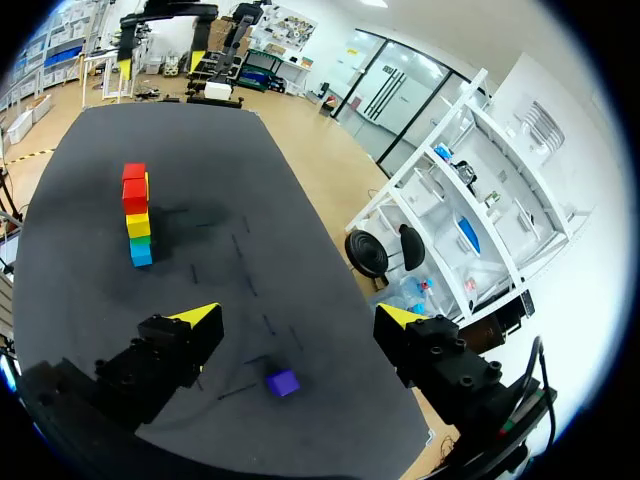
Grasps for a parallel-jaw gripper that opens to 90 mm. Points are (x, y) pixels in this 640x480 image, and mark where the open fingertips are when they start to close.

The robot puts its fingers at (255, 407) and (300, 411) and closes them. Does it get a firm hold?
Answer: No

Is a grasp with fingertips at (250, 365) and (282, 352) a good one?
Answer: No

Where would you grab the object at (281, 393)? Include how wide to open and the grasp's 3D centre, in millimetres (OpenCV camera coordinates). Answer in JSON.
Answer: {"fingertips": [[256, 380], [300, 382]], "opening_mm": 65, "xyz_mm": [-37, 203, 235]}

